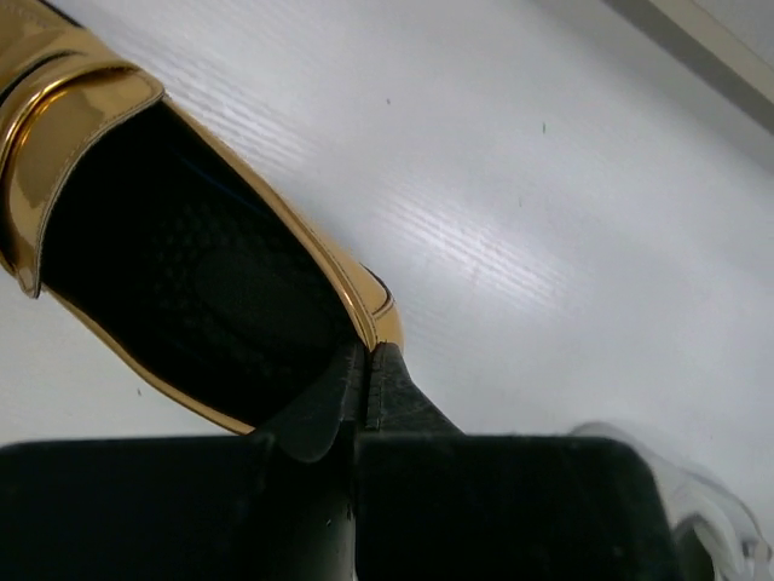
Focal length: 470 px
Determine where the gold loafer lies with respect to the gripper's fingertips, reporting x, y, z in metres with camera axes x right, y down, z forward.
-0.100, -0.049, 0.046

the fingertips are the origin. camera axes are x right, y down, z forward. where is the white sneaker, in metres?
0.207, 0.133, 0.135

